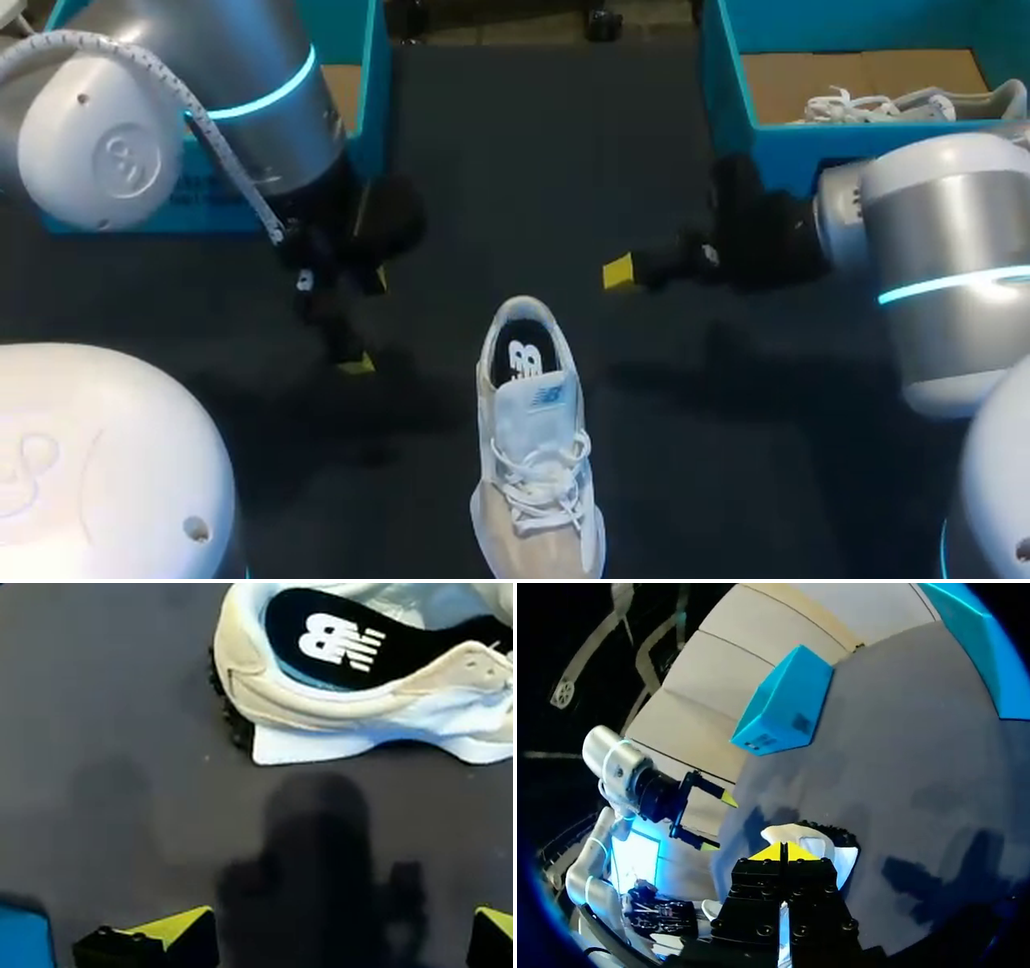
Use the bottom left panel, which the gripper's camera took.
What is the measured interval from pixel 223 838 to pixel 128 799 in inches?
3.19

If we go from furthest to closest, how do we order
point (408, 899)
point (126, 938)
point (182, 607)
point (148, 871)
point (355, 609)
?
point (182, 607) → point (148, 871) → point (408, 899) → point (355, 609) → point (126, 938)

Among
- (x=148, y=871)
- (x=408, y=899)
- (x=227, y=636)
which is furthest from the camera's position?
(x=148, y=871)

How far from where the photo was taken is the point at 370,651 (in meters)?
0.183

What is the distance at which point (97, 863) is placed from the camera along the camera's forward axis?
25.5 centimetres

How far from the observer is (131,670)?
28.6 centimetres

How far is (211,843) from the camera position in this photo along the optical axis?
24.3 cm

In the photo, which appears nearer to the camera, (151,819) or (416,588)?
(416,588)

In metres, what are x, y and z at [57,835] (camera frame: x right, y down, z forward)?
(-0.171, 0.047, 0.266)

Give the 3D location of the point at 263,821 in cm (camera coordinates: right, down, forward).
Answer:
(0.5, 3.1, 24.0)

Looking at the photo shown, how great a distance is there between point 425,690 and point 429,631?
8.1 centimetres

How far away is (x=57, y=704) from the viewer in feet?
0.966

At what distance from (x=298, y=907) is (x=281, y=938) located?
2.4 centimetres

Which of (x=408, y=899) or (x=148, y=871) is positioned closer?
(x=408, y=899)

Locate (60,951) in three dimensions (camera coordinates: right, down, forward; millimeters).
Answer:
(-176, 143, 246)

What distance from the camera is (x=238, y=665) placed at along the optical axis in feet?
0.530

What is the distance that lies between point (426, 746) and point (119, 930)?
0.265m

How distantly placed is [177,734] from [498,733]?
0.222m

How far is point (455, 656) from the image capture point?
129mm

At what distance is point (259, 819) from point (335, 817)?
0.168 ft

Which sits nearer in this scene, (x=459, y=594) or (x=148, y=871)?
(x=459, y=594)

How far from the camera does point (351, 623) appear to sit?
0.595 ft

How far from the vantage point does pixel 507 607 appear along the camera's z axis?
0.147 metres
